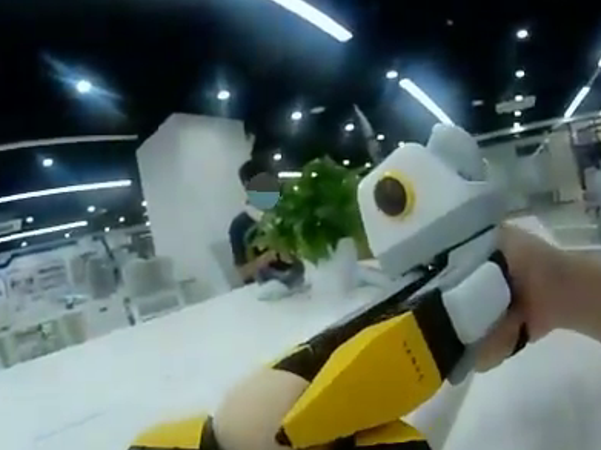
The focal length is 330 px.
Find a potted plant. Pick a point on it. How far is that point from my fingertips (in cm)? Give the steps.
Where the fingertips would meet: pixel (263, 389), depth ≈ 12.4 cm
Potted plant: pixel (311, 220), depth ≈ 74.8 cm
Forward = object depth − fingertip depth = 74.8 − 12.4 = 62.4 cm
Right of the fingertips ≈ 9.8 cm
Down from the fingertips ≈ -15.1 cm
Total distance = √(forward² + right² + down²) = √(62.4² + 9.8² + (-15.1)²) = 64.9 cm
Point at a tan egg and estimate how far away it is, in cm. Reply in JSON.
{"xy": [257, 446], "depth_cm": 8.6}
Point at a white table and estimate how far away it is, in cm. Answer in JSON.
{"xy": [26, 427], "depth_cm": 32.1}
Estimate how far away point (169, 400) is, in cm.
38.3
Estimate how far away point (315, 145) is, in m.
4.788
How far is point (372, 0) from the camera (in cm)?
225.9
